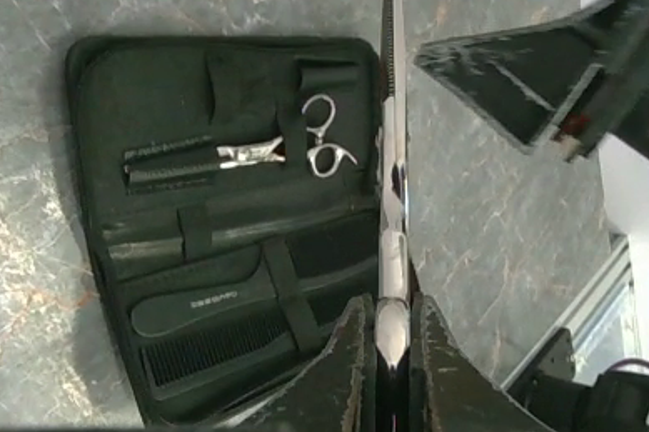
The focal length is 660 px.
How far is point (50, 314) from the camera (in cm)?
32.1
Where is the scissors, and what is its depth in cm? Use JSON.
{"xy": [257, 152], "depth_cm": 39.3}
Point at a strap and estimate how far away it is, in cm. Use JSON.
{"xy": [277, 256], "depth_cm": 40.8}
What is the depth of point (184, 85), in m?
0.355
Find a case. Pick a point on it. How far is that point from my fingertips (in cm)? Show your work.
Where the fingertips would meet: pixel (395, 299), depth ≈ 14.9 cm
Case: pixel (229, 269), depth ≈ 38.4 cm
Ahead = object depth - fingertip depth = 38.4 - 14.9 = 23.5 cm
Right of the fingertips ≈ -10.0 cm
Down from the fingertips ≈ 1.2 cm
Straight-line distance = √(ahead² + right² + down²) = √(23.5² + (-10.0)² + 1.2²) = 25.6 cm
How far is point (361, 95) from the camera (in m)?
0.460
